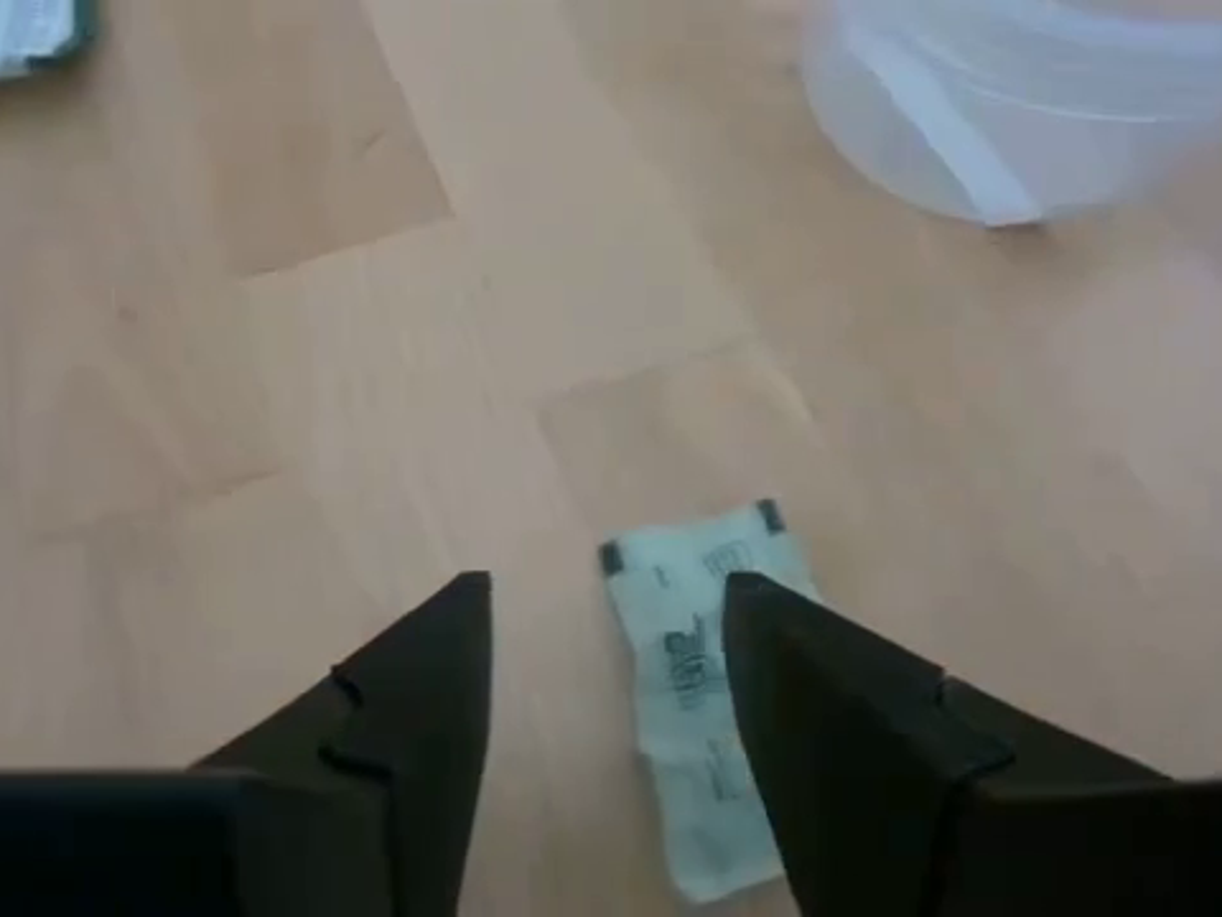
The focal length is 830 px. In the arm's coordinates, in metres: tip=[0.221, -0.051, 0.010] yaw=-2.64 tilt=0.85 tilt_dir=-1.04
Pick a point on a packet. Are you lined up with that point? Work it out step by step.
Packet: at (688, 676)
Spot straight below the gripper: (597, 656)
Gap right in the picture ≈ 0.014 m
Gap up in the picture ≈ -0.004 m
Picture right, in the arm's axes = (cos(yaw), sin(yaw)) = (cos(-2.64), sin(-2.64)) = (-0.877, -0.481)
Picture up, in the arm's axes = (-sin(yaw), cos(yaw)) = (0.481, -0.877)
Move = gap right * picture right + gap up * picture up = 0.014 * (-0.877, -0.481) + (-0.004) * (0.481, -0.877) = (-0.014, -0.003) m
Target = tip + move = (0.221, -0.051) + (-0.014, -0.003) = (0.207, -0.054) m
Length of the move = sqrt((-0.014)^2 + (-0.003)^2) = 0.014 m
Lined up (within 0.02 m)? 0.014 < 0.02, so yes
